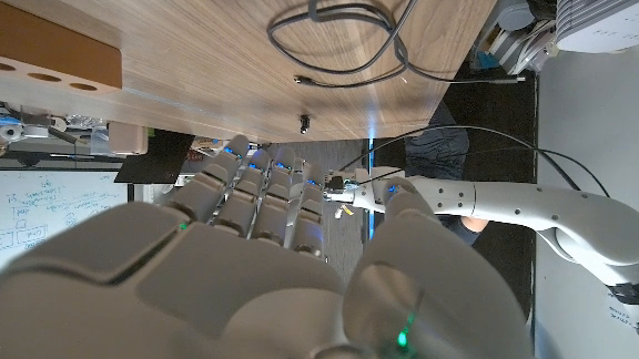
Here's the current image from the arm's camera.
Quick one: depth of pixel (115, 143)? Round it. Answer: 0.76 m.
How far does the camera sit from pixel (602, 305)? Round it. Answer: 1.29 m.
What's the 3D distance pixel (115, 143) to pixel (85, 204)? Round it. Answer: 1.33 m.
